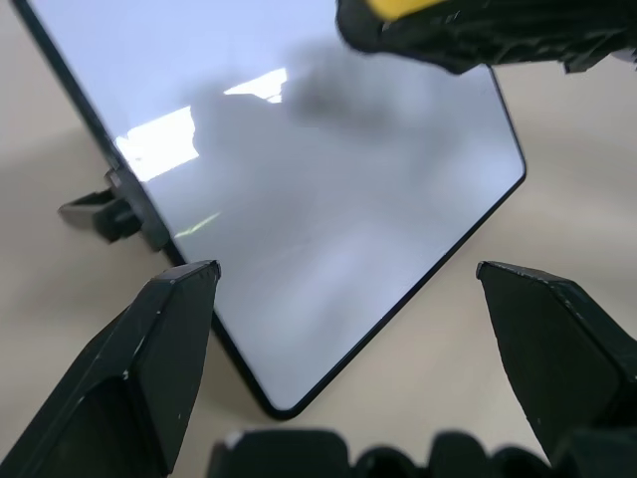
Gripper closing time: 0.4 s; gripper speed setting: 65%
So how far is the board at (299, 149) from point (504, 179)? The distance of the board at (299, 149) from point (504, 179) is about 6.7 inches.
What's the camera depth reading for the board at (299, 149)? The depth of the board at (299, 149) is 7.1 inches.
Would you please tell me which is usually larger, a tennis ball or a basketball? A basketball is usually larger than a tennis ball.
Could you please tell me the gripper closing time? 0.4 s
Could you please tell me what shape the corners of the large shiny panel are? Rounded
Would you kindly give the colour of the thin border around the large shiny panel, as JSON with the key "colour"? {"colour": "black"}
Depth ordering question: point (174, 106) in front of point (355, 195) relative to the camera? Yes.
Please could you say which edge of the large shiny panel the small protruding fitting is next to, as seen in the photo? The left edge
